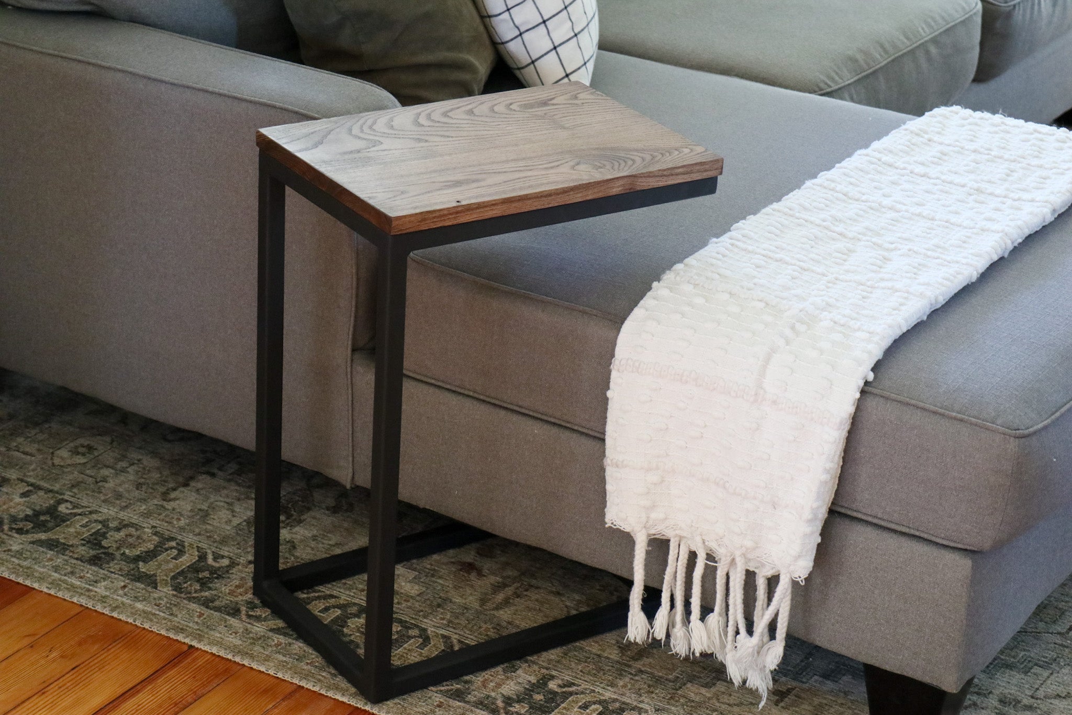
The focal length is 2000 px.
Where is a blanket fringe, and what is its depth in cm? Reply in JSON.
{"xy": [721, 620], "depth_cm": 243.3}
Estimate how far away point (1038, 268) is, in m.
2.56
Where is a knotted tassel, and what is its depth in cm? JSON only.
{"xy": [737, 626], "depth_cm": 243.7}
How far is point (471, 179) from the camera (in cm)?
229.0
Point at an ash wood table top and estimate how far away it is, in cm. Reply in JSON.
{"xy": [486, 156], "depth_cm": 236.5}
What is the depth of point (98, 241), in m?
2.80
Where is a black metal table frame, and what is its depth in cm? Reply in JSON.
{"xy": [386, 448], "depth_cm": 233.9}
